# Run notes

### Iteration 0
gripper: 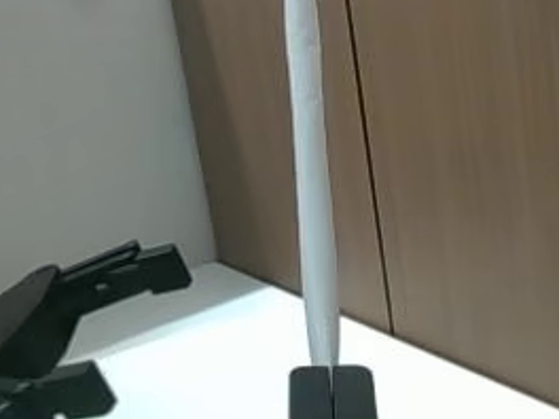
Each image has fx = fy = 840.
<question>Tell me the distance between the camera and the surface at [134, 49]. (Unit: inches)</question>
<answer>37.6 inches</answer>
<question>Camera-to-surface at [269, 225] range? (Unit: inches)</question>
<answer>35.9 inches</answer>
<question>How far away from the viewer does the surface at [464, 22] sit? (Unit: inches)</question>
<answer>22.2 inches</answer>

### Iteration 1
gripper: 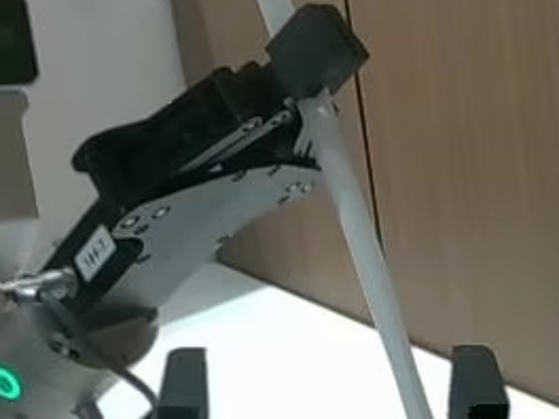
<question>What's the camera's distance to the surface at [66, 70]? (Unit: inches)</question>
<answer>36.5 inches</answer>
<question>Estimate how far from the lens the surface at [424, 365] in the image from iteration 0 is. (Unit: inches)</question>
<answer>26.9 inches</answer>
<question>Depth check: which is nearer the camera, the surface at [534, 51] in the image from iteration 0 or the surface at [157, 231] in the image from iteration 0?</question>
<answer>the surface at [534, 51] in the image from iteration 0</answer>
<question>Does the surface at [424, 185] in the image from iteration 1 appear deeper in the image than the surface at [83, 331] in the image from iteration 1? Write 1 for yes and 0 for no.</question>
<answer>1</answer>
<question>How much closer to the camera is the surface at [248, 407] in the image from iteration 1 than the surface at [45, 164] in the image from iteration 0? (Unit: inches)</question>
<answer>11.0 inches</answer>
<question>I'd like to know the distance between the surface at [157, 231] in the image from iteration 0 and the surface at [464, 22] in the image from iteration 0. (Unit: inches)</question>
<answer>21.6 inches</answer>
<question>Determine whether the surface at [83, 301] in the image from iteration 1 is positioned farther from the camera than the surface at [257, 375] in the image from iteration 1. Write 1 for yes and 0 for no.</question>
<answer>0</answer>
